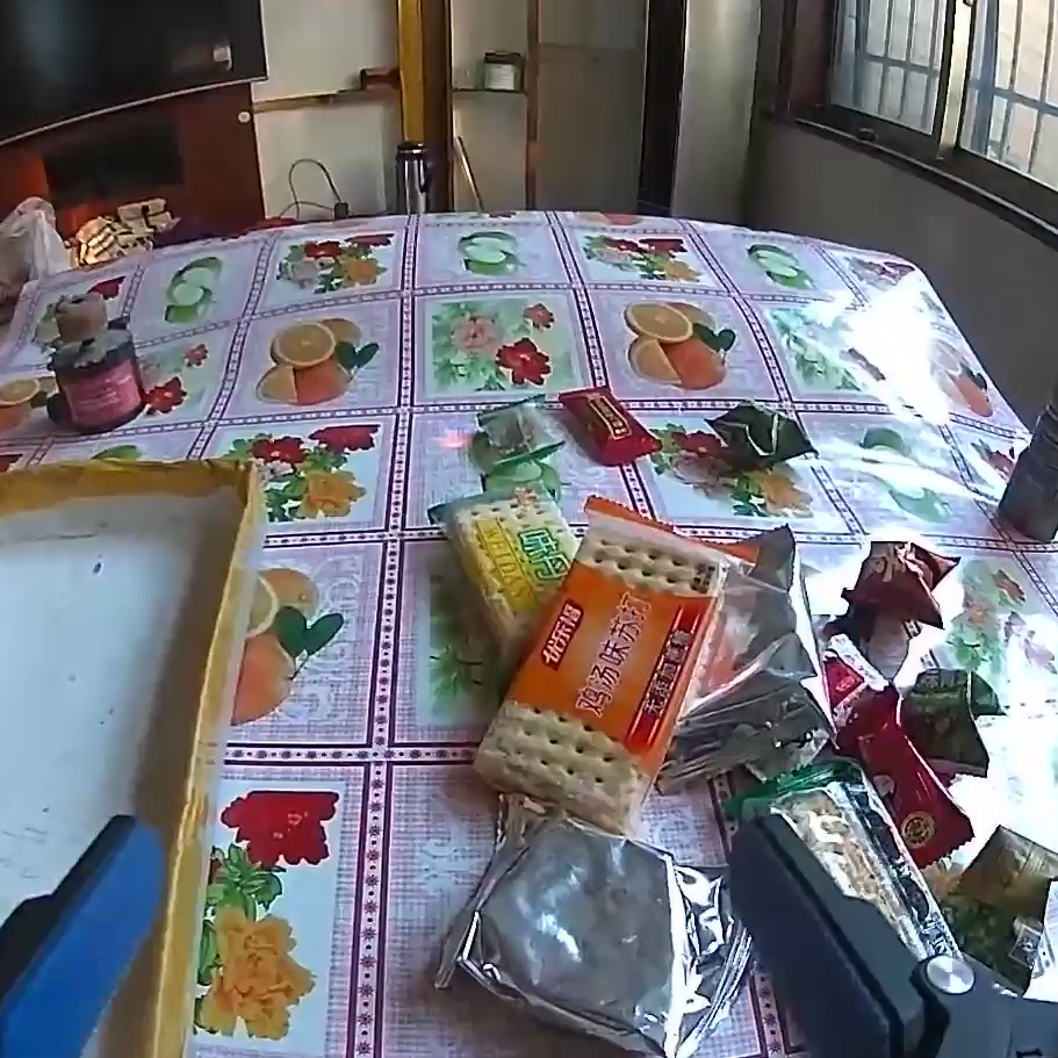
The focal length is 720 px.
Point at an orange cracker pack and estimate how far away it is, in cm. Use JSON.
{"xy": [603, 664], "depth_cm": 23.6}
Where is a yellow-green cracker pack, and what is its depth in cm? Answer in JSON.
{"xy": [510, 560], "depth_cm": 29.1}
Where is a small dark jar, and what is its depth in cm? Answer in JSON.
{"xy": [92, 374], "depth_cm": 39.3}
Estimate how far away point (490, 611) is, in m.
0.280
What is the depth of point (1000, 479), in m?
0.372
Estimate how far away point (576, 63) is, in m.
1.642
